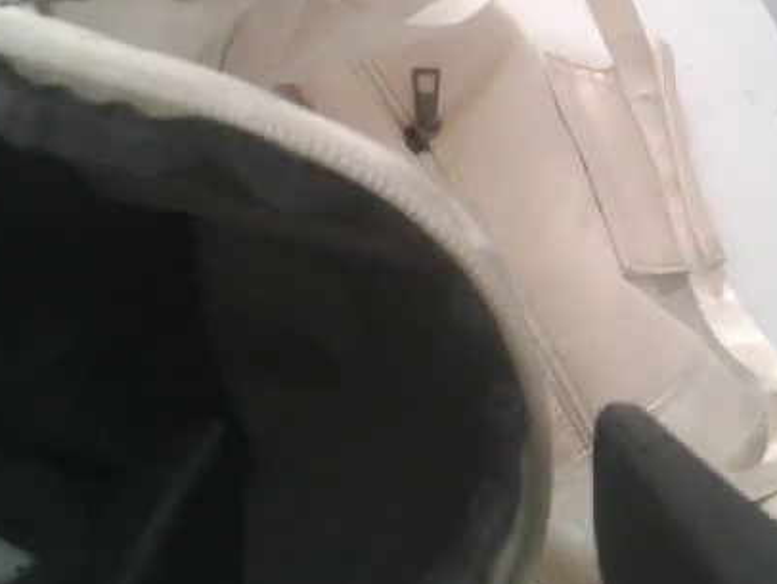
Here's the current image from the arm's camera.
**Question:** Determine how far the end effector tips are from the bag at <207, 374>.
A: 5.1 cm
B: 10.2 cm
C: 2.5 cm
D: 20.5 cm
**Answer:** D

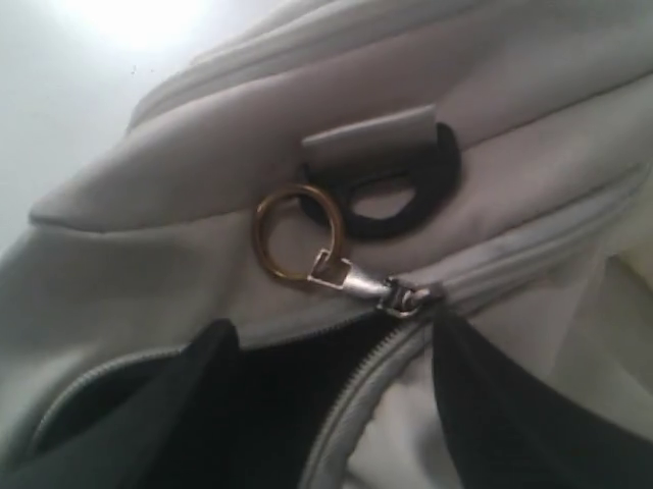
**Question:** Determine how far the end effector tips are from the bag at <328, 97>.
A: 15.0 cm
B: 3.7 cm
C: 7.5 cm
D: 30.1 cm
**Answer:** C

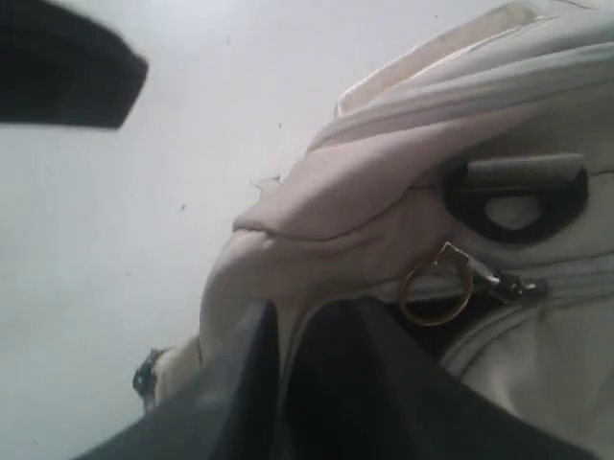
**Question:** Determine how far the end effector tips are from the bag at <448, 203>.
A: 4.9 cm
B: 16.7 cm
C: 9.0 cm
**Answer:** C

